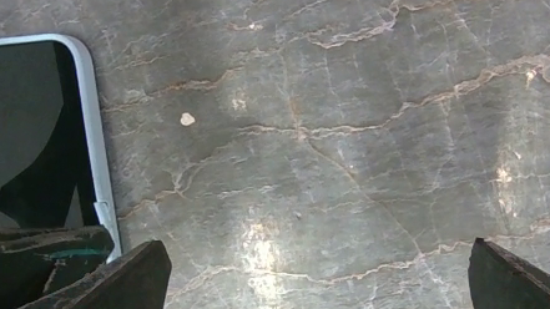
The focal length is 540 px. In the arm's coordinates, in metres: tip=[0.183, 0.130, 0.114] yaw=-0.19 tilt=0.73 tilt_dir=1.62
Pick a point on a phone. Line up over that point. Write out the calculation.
Phone: at (20, 77)
Spot straight below the gripper: (366, 189)
Offset right in the picture ≈ -0.170 m
Offset up in the picture ≈ 0.054 m
Picture right, in the arm's axes = (cos(yaw), sin(yaw)) = (cos(-0.19), sin(-0.19)) = (0.982, -0.189)
Picture up, in the arm's axes = (-sin(yaw), cos(yaw)) = (0.189, 0.982)
Move = offset right * picture right + offset up * picture up = -0.170 * (0.982, -0.189) + 0.054 * (0.189, 0.982) = (-0.157, 0.085) m
Target = tip + move = (0.183, 0.130) + (-0.157, 0.085) = (0.026, 0.215) m
Distance to move = sqrt((-0.157)^2 + 0.085^2) = 0.179 m
Lined up before the move (within 0.02 m)? 0.179 >= 0.02, so no
